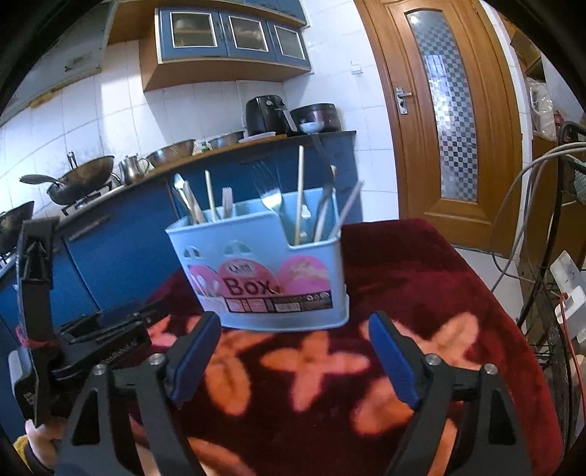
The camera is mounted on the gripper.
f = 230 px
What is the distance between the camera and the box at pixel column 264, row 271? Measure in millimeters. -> 218
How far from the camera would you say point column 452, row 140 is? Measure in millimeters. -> 965
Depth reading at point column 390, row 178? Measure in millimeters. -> 1375
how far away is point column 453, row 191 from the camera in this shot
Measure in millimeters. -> 1119
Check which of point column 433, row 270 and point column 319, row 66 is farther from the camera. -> point column 319, row 66
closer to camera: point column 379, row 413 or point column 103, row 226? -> point column 379, row 413
